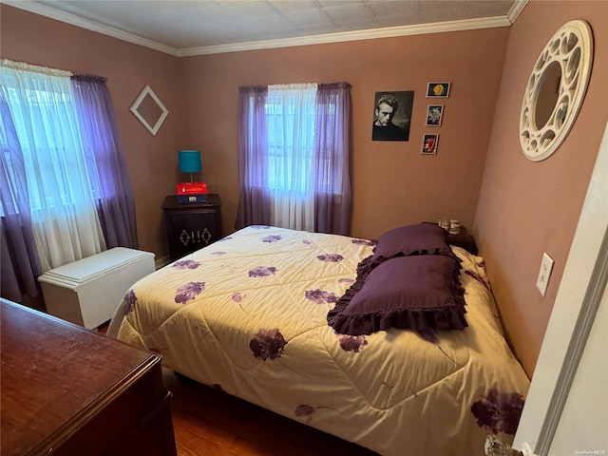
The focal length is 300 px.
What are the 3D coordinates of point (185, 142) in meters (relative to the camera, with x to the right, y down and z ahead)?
(-1.44, -1.05, 3.69)

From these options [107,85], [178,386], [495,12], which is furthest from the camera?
[107,85]

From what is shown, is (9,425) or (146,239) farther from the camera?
(146,239)

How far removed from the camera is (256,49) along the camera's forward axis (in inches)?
122

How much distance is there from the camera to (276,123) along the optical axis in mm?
3162

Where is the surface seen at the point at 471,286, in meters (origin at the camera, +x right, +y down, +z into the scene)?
(0.92, 0.32, 1.66)

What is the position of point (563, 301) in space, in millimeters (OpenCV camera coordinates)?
(486, 138, 565)

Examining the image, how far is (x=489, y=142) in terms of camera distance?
2574mm

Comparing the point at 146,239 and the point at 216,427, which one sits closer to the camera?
the point at 216,427

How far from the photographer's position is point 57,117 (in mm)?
2350

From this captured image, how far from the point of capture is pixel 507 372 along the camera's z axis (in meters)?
1.13

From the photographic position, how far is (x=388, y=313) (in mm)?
1330

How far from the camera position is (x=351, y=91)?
288 centimetres

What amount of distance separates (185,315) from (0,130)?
184 centimetres

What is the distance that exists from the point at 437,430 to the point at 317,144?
8.18 feet

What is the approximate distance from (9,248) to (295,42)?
290cm

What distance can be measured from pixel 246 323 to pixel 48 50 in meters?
2.58

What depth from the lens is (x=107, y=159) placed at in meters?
2.73

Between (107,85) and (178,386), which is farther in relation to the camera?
(107,85)

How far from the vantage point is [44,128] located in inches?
89.7

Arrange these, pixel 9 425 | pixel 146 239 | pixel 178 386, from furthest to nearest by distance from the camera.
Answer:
pixel 146 239 → pixel 178 386 → pixel 9 425

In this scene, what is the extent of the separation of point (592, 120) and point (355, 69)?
2.24 metres

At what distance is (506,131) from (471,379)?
1715 millimetres
